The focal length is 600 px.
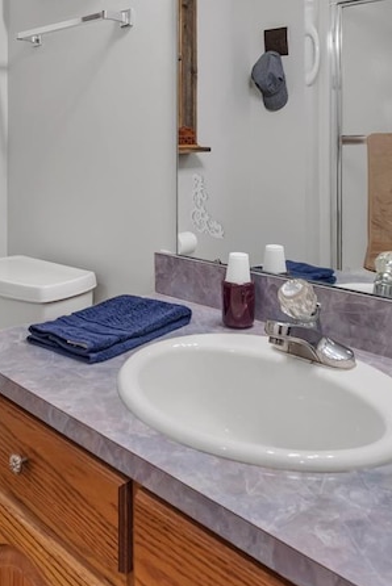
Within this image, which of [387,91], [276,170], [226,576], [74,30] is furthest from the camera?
[74,30]

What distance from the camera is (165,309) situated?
51.1 inches

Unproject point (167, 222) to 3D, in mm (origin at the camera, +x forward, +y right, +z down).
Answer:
(1551, -74, -189)

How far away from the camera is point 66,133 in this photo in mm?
1813

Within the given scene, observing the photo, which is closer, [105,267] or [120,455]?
[120,455]

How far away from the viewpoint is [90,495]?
88cm

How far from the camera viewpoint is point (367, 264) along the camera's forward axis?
1166 millimetres

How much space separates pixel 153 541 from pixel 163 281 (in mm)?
815

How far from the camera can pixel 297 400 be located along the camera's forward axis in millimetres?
1052

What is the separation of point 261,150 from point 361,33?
0.33m

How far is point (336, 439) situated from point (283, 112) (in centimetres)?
65

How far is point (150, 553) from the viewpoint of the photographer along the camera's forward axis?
812mm

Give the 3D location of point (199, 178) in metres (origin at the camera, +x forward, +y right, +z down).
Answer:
(1.45, 0.01, -0.29)

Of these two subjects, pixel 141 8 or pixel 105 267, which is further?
pixel 105 267

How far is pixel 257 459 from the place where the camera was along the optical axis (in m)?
0.75

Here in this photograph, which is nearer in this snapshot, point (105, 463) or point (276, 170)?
point (105, 463)

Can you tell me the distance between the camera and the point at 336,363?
101cm

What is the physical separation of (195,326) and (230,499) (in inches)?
24.1

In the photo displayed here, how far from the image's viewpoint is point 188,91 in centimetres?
141

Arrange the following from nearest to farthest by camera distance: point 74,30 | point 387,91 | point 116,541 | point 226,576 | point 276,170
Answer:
point 226,576 → point 116,541 → point 387,91 → point 276,170 → point 74,30

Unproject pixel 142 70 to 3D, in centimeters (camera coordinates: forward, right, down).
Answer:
(152, -14, -60)

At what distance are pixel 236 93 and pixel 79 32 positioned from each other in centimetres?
66

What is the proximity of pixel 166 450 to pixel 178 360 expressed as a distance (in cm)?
33
